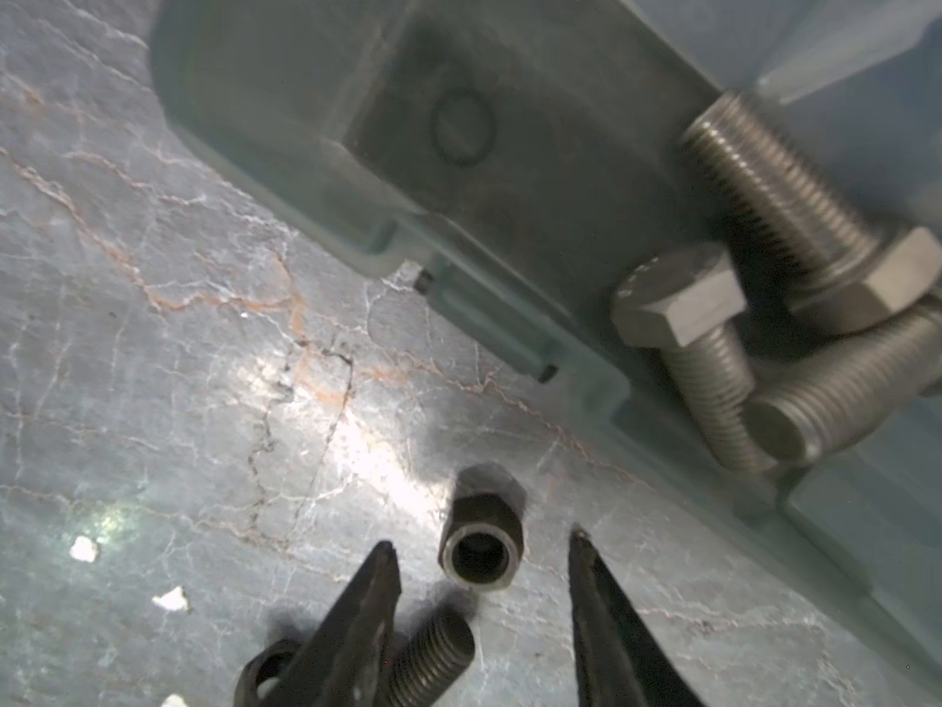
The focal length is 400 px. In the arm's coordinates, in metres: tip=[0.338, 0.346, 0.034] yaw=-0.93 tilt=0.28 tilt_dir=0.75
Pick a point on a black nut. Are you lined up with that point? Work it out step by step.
Black nut: pixel (482, 546)
Spot straight below the gripper: (492, 538)
Offset right in the picture ≈ -0.003 m
Offset up in the picture ≈ -0.007 m
Picture right, in the arm's axes = (cos(yaw), sin(yaw)) = (cos(-0.93), sin(-0.93)) = (0.598, -0.802)
Picture up, in the arm's axes = (-sin(yaw), cos(yaw)) = (0.802, 0.598)
Move = offset right × picture right + offset up × picture up = -0.003 × (0.598, -0.802) + (-0.007) × (0.802, 0.598) = (-0.007, -0.002) m
New position = tip + move = (0.338, 0.346) + (-0.007, -0.002) = (0.331, 0.344) m
Length of the move = √((-0.007)² + (-0.002)²) = 0.007 m
Lined up (within 0.02 m)? 0.007 < 0.02, so yes
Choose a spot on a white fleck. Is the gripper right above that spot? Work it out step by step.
White fleck: pixel (84, 549)
Spot straight below the gripper: (492, 538)
Offset right in the picture ≈ -0.124 m
Offset up in the picture ≈ -0.014 m
Picture right, in the arm's axes = (cos(yaw), sin(yaw)) = (cos(-0.93), sin(-0.93)) = (0.598, -0.802)
Picture up, in the arm's axes = (-sin(yaw), cos(yaw)) = (0.802, 0.598)
Move = offset right × picture right + offset up × picture up = -0.124 × (0.598, -0.802) + (-0.014) × (0.802, 0.598) = (-0.085, 0.091) m
New position = tip + move = (0.338, 0.346) + (-0.085, 0.091) = (0.253, 0.437) m
Length of the move = √((-0.085)² + 0.091²) = 0.125 m
Lined up (within 0.02 m)? 0.125 ≥ 0.02, so no
